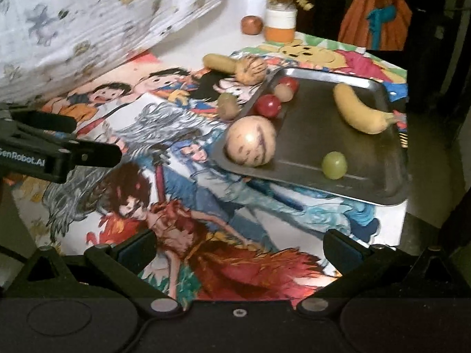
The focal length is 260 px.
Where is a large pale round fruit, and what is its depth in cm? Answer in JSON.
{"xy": [251, 140], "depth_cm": 23.7}
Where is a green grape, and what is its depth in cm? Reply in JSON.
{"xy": [334, 165], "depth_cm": 23.4}
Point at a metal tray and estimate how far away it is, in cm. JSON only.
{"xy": [357, 188], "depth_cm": 23.2}
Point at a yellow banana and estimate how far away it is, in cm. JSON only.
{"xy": [357, 111], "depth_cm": 29.2}
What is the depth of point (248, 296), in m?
0.162
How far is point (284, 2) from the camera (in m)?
0.570
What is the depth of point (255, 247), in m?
0.193
